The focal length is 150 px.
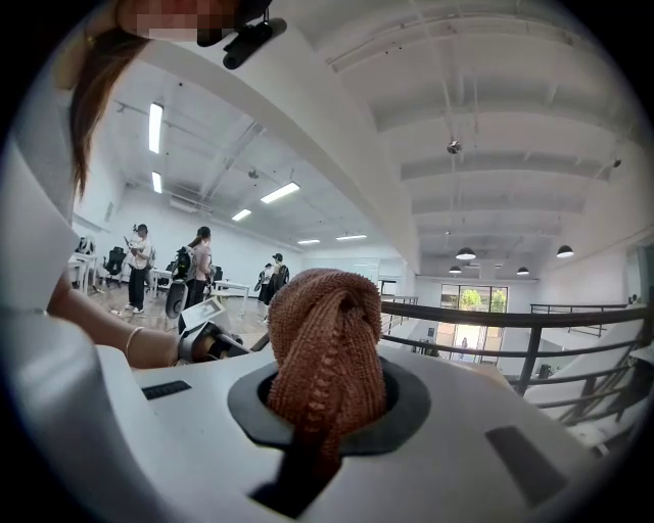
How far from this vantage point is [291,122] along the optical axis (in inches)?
35.18

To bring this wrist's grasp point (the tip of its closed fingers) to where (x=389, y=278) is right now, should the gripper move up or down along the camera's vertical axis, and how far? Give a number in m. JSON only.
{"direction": "down", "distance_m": 0.570}

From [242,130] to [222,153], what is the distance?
1013 millimetres

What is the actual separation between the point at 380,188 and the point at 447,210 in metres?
3.159

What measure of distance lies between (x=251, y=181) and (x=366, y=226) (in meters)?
4.490

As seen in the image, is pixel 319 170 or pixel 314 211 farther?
pixel 314 211

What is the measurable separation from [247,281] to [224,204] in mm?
3594

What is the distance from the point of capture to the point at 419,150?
243.9cm

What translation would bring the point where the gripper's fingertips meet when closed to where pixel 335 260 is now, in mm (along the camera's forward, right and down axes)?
(7020, 200, -174)

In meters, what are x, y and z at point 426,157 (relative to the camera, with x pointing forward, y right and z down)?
(2.562, 1.991, -2.221)

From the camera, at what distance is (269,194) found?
10.845 feet

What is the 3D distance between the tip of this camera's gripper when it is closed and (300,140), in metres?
1.465

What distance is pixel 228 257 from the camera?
6.134 meters

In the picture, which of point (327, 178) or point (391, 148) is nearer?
point (327, 178)

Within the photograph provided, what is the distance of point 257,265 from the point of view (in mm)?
7143

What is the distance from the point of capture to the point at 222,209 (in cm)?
534.2

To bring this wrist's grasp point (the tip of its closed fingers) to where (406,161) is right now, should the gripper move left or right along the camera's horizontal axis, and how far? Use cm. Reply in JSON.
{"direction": "right", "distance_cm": 163.9}

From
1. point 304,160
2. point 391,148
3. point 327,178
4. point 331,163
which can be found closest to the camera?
point 331,163

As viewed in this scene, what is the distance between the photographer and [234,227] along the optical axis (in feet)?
19.912

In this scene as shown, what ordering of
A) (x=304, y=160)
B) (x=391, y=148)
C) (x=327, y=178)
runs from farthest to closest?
(x=304, y=160) → (x=391, y=148) → (x=327, y=178)

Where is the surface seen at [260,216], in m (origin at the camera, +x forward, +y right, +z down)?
(6.386, -3.195, -2.131)

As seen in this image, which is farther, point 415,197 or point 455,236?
point 455,236

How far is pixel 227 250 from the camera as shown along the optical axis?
19.935ft

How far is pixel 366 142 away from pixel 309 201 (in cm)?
348.8

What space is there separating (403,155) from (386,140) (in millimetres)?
533

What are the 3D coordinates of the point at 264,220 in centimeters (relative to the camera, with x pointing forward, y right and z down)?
(668.1, -312.0, -201.8)

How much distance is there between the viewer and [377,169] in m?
2.133
